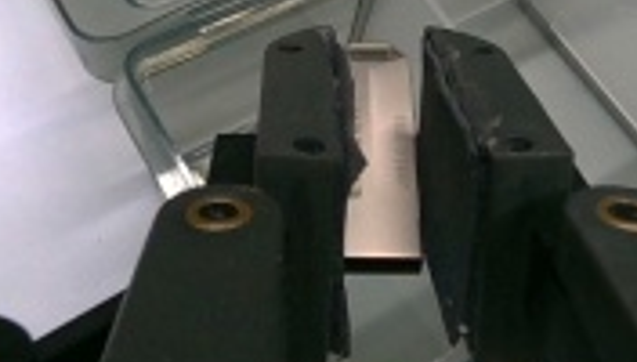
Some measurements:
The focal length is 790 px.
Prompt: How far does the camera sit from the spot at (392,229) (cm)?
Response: 9.4 centimeters

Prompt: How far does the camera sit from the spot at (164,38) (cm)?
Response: 12.1 centimeters

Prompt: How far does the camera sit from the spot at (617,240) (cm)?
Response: 6.7 centimeters

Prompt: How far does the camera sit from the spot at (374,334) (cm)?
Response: 14.8 centimeters

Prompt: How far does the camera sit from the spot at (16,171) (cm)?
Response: 15.3 centimeters

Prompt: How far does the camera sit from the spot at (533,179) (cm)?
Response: 7.5 centimeters

